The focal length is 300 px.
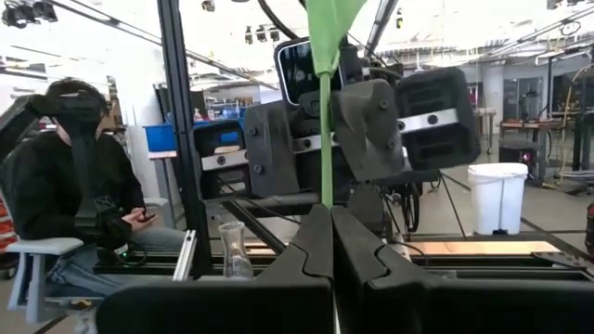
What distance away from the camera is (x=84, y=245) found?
122.1 cm

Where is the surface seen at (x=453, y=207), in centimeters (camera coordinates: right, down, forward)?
(159.3, 40.7, 313.5)

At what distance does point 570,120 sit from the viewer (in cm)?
390.3

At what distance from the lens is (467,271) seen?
0.556m

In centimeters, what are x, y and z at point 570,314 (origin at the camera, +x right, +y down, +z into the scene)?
(3.1, 1.7, 3.4)

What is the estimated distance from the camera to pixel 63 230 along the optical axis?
1.196 m

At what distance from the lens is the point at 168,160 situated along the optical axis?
244.1cm

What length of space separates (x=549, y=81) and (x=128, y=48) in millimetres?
5407

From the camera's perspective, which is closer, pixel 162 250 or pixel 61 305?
pixel 162 250

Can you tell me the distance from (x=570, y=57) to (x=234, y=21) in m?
4.393

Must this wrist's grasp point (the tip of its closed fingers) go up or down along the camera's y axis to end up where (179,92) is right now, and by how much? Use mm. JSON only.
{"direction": "up", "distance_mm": 170}

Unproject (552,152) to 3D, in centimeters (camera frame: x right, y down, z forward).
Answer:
(344.8, -22.0, 407.6)

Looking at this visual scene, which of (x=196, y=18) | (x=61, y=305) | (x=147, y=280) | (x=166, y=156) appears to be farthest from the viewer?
(x=196, y=18)

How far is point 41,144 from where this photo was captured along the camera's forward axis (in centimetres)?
115.7

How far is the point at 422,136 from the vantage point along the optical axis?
18.0cm

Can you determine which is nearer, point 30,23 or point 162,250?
point 162,250

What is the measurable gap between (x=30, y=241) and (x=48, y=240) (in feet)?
0.206

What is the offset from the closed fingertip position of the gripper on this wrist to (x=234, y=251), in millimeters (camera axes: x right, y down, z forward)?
(-133, 133, 435)

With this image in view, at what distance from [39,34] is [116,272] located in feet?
12.108

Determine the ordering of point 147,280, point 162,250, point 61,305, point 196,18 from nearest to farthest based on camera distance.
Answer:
1. point 147,280
2. point 162,250
3. point 61,305
4. point 196,18

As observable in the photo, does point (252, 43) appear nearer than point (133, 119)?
No

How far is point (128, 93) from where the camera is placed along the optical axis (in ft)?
11.387

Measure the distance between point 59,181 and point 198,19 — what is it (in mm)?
3323

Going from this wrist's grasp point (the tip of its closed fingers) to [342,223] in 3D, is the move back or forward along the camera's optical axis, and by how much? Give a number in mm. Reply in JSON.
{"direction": "back", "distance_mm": 22}

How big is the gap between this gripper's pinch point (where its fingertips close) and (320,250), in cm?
3.9

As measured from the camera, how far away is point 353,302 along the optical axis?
0.236 feet

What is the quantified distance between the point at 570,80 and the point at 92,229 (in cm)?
527.6
